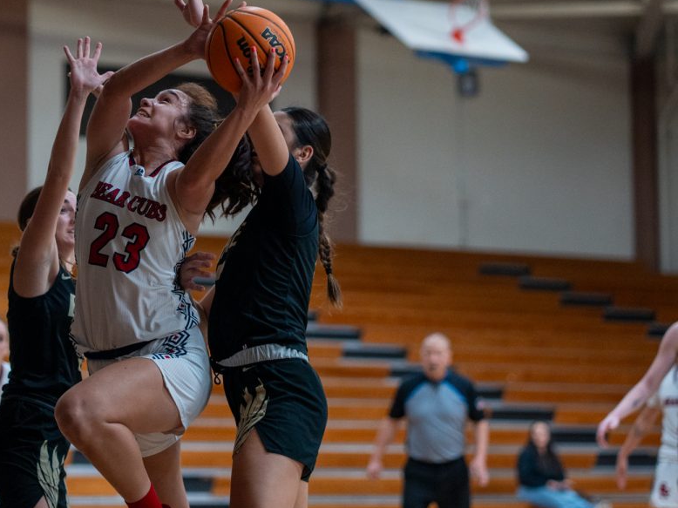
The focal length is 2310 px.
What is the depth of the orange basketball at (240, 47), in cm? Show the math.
Edges: (205, 51), (295, 51)
True span ~ 26.1 cm
Span in pixels = 295 - 205 = 90 px
Distance from the camera = focal length * true span / span in pixels = 2310 * 26.1 / 90 = 669.9 cm
